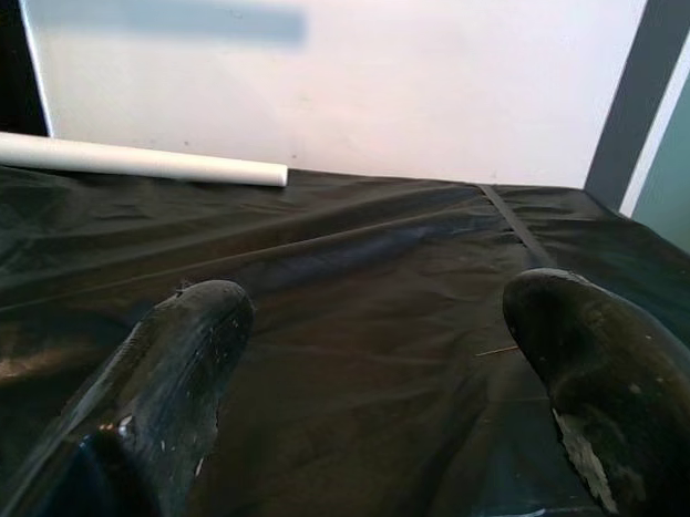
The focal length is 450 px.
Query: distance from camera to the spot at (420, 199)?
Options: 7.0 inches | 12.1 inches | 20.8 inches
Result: 20.8 inches
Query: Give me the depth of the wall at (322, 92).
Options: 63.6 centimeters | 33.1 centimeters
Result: 63.6 centimeters
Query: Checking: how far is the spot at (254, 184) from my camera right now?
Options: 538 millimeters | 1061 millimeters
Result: 538 millimeters
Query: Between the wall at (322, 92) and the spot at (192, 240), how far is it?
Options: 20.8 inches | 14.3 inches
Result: 14.3 inches
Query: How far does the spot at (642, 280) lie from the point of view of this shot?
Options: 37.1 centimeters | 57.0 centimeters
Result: 37.1 centimeters
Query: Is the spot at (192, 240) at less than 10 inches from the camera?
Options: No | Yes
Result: No
